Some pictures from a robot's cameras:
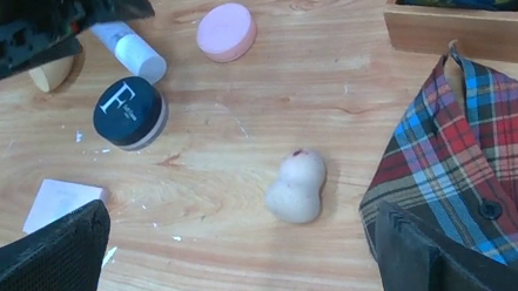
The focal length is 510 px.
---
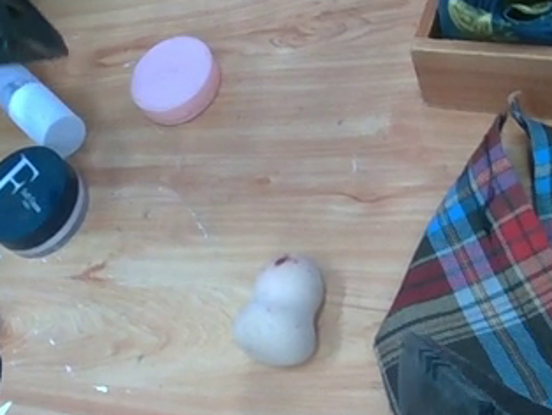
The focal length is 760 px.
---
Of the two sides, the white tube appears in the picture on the left.
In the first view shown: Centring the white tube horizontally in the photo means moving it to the right.
